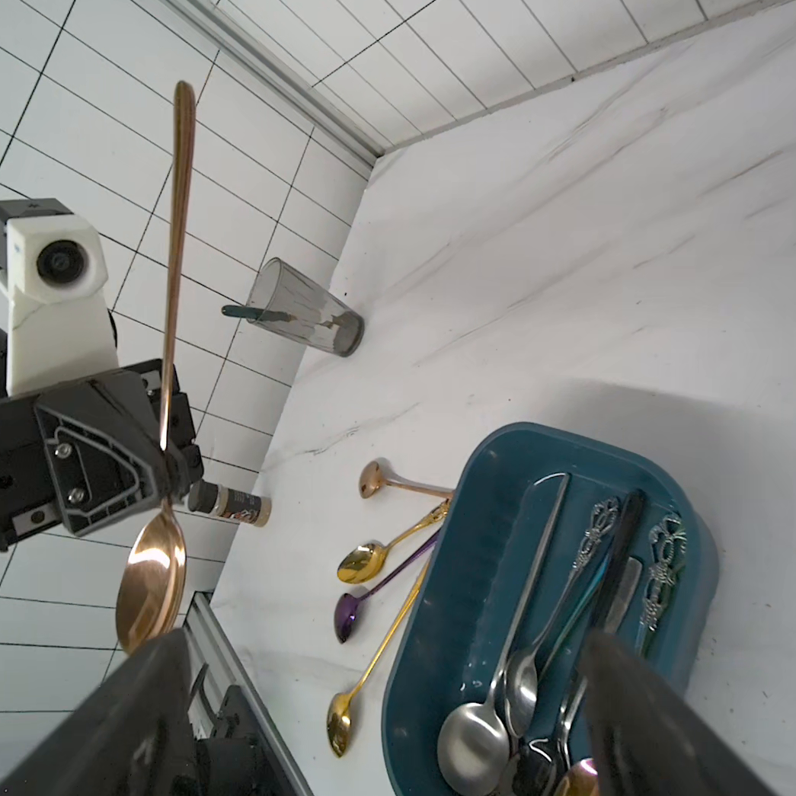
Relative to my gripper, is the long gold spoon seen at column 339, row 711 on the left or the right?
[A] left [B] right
A
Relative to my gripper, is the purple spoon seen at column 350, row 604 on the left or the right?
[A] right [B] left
B
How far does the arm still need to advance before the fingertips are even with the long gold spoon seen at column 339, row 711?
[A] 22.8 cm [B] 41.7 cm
A
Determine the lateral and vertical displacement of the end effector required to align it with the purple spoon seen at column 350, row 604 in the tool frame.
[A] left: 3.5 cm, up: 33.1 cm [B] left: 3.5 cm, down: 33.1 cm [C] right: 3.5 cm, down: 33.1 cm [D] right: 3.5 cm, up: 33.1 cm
B
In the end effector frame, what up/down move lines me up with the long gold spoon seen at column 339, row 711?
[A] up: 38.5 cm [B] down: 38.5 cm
B
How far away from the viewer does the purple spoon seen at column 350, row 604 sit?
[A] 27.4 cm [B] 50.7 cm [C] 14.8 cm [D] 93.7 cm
B
